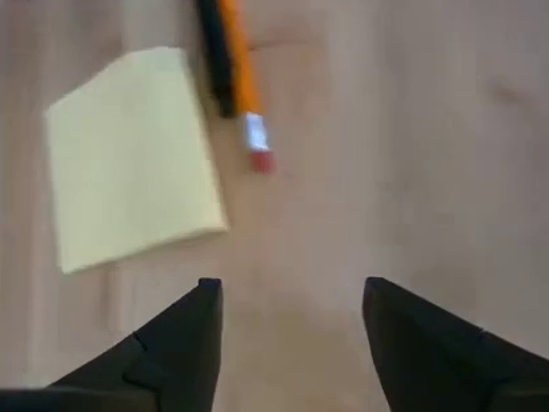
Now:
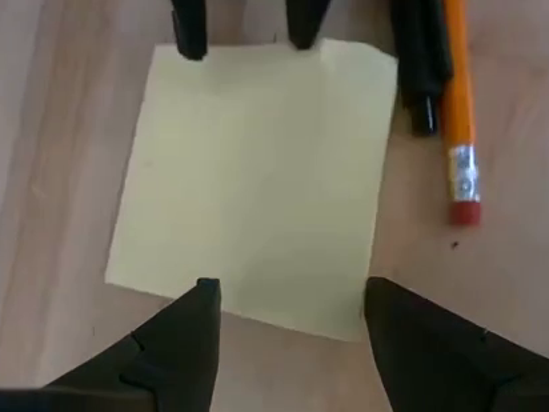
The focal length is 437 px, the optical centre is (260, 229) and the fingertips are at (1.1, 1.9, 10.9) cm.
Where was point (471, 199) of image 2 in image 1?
[264, 150]
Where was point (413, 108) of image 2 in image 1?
[221, 99]
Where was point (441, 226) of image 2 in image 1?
[251, 173]
